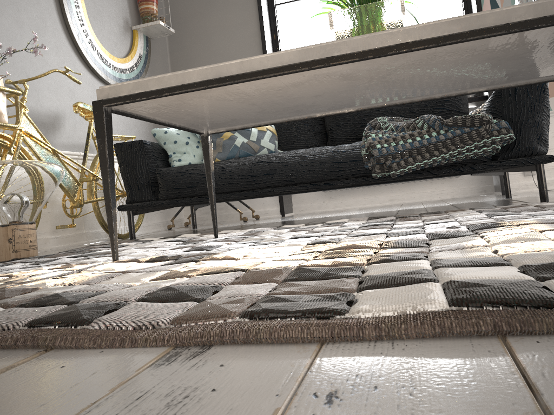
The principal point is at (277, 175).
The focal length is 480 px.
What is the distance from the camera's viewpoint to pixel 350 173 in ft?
7.75

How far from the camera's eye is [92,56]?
336cm

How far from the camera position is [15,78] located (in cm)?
271

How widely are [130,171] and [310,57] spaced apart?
6.10ft

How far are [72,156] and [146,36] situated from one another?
1535 millimetres

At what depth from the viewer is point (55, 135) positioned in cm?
296

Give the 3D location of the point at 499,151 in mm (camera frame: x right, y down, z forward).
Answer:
(1007, -105, 2164)

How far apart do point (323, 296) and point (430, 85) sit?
117 centimetres

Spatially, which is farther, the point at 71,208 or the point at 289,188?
the point at 71,208

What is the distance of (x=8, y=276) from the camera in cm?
124

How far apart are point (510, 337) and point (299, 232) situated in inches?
52.9

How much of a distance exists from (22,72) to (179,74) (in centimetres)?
197

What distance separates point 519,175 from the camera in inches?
146

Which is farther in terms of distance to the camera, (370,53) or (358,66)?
(358,66)

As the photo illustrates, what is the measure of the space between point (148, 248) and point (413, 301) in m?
1.37

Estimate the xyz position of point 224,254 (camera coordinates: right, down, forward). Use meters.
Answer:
(-0.13, 0.19, 1.15)

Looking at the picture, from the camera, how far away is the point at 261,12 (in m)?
4.28

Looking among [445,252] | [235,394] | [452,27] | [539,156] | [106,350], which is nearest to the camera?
[235,394]

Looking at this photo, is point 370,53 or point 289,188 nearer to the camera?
point 370,53

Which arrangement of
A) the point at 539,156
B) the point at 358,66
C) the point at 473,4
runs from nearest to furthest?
the point at 358,66
the point at 539,156
the point at 473,4

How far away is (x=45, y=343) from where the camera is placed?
54cm

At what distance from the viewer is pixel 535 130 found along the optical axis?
220 centimetres

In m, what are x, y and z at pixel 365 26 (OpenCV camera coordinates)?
(0.26, -0.43, 1.39)
